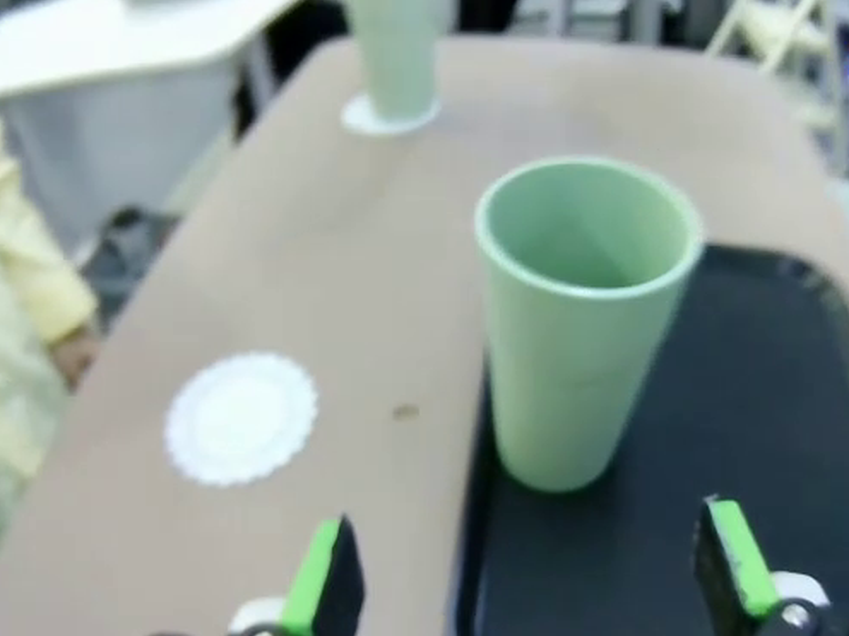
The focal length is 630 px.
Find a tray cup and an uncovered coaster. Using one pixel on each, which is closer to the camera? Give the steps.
Tray cup: pixel (577, 320), depth: about 21.8 cm
Uncovered coaster: pixel (242, 414), depth: about 37.0 cm
Compare the depths: 21.8 < 37.0
Closer: tray cup
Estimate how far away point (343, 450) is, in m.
0.353
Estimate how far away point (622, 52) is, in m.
0.730
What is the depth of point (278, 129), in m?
0.611
